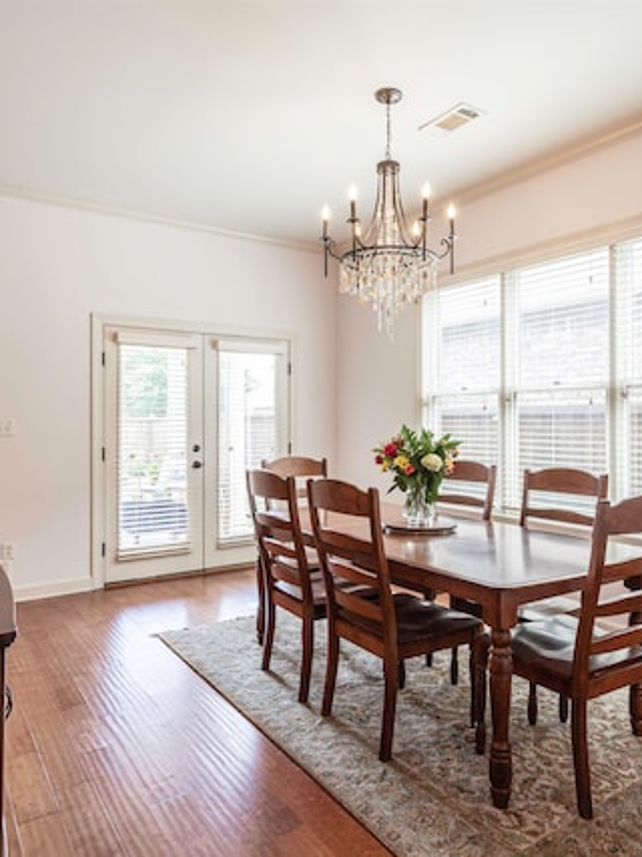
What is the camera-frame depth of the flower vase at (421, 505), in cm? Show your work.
Edges: (421, 486), (421, 529)
Physical size across the view ~ 18.7 cm
Size in the image = 529 - 486 = 43 px
Focal length ~ 630 px
Depth = focal length * physical size / size in the image = 630 * 18.7 / 43 = 274.0 cm
